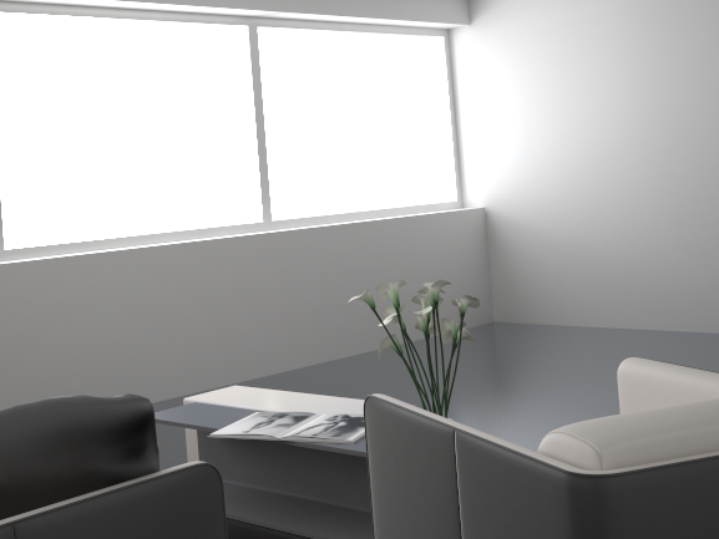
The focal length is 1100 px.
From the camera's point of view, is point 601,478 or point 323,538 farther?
point 323,538

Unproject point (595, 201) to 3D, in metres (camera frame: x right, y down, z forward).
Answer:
(1.63, -0.49, 7.83)

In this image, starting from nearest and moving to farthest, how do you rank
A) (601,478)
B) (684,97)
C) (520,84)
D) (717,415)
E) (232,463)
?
(601,478) < (717,415) < (232,463) < (684,97) < (520,84)

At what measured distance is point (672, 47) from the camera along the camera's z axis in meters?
7.30

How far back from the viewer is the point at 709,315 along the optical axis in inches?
291

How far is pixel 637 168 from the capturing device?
298 inches

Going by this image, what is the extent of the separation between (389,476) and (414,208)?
5.67m

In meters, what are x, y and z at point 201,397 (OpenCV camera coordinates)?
(-0.65, 0.53, 4.56)

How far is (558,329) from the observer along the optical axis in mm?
7956

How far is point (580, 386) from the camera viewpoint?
593 centimetres

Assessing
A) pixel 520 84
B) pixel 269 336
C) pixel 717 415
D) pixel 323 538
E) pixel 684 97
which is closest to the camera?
pixel 717 415

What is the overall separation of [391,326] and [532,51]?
7.39ft

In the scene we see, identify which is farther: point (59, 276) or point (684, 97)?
point (684, 97)

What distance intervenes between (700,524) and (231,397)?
9.19 feet

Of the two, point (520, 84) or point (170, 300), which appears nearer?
point (170, 300)

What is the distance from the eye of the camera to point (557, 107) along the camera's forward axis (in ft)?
26.0

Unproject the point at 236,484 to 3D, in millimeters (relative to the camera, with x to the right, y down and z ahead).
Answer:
(-483, 832, 4340)

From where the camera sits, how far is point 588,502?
1.88 metres

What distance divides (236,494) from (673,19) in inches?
184

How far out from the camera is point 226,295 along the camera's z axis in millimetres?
6548

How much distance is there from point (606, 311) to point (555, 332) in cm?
40

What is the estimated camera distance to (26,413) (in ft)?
6.37

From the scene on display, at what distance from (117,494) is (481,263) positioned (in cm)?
662
